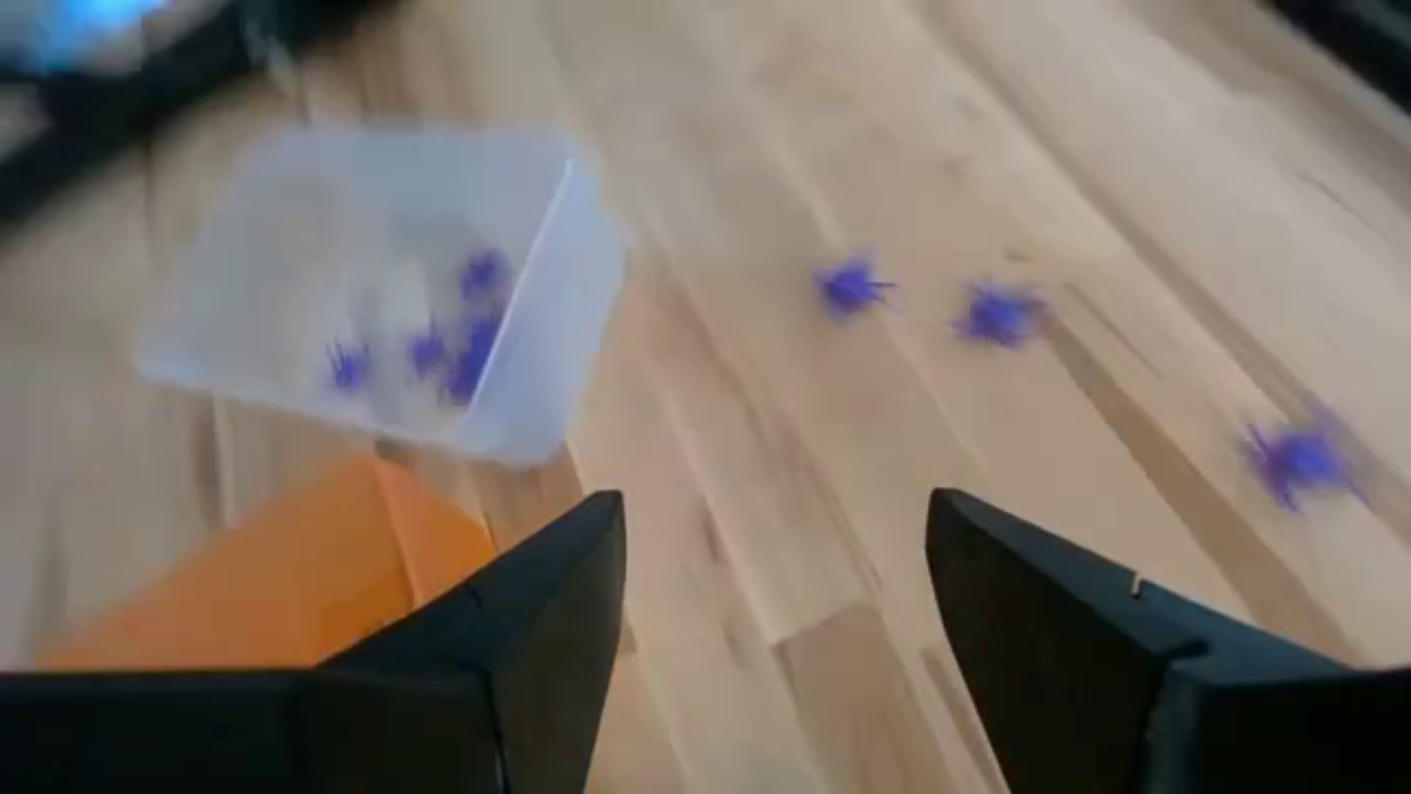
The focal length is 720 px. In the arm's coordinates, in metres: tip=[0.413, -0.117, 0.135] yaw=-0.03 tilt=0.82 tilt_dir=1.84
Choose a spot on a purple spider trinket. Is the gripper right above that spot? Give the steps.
Purple spider trinket: pixel (1301, 464)
Going straight down, the gripper lands at: (883, 618)
Gap right in the picture ≈ 0.128 m
Gap up in the picture ≈ 0.041 m
Picture right, in the arm's axes = (cos(yaw), sin(yaw)) = (cos(-0.03), sin(-0.03)) = (1.000, -0.030)
Picture up, in the arm's axes = (-sin(yaw), cos(yaw)) = (0.030, 1.000)
Move = gap right × picture right + gap up × picture up = 0.128 × (1.000, -0.030) + 0.041 × (0.030, 1.000) = (0.129, 0.037) m
Goal = tip + move = (0.413, -0.117) + (0.129, 0.037) = (0.542, -0.080) m
Distance to move = √(0.129² + 0.037²) = 0.134 m
Lined up (within 0.02 m)? 0.134 ≥ 0.02, so no
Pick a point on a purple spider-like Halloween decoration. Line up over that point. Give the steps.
Purple spider-like Halloween decoration: pixel (464, 367)
Going straight down, the gripper lands at: (883, 618)
Gap right in the picture ≈ -0.175 m
Gap up in the picture ≈ 0.114 m
Picture right, in the arm's axes = (cos(yaw), sin(yaw)) = (cos(-0.03), sin(-0.03)) = (1.000, -0.030)
Picture up, in the arm's axes = (-sin(yaw), cos(yaw)) = (0.030, 1.000)
Move = gap right × picture right + gap up × picture up = -0.175 × (1.000, -0.030) + 0.114 × (0.030, 1.000) = (-0.172, 0.119) m
Goal = tip + move = (0.413, -0.117) + (-0.172, 0.119) = (0.241, 0.002) m
Distance to move = √((-0.172)² + 0.119²) = 0.209 m
Lined up before the move (within 0.02 m)? 0.209 ≥ 0.02, so no
